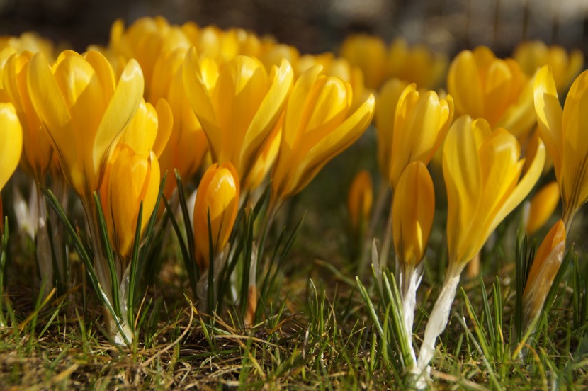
Lengthwise, the yellow crocus flower at 476,205 comes in at around 7.5cm.
Measured along its longest side, the orange-tinged petal at 117,112 is about 3.7cm.
In the real world, the longest dimension of the yellow petal at 461,185 is about 4.1cm.
